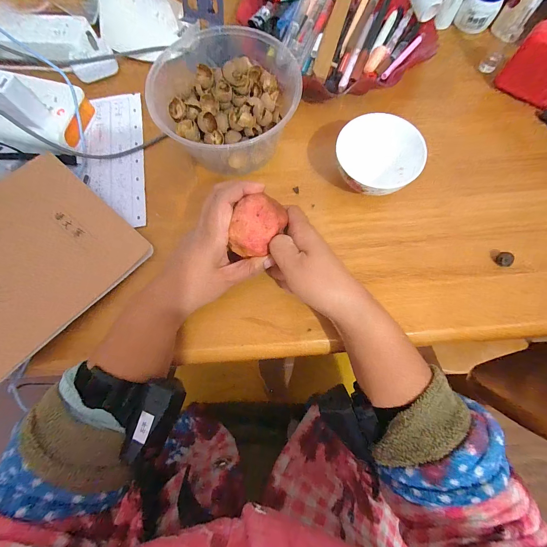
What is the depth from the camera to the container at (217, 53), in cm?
34.0
